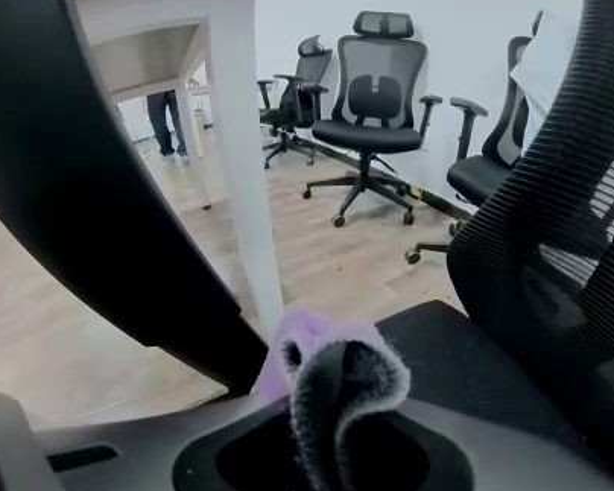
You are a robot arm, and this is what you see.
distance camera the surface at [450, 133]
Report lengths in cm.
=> 115.1 cm
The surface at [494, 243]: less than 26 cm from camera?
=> yes
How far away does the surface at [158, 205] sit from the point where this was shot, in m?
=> 0.085 m
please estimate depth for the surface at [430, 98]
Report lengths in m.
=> 0.917 m
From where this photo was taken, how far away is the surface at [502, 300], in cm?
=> 13.8 cm
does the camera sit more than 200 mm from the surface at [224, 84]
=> yes
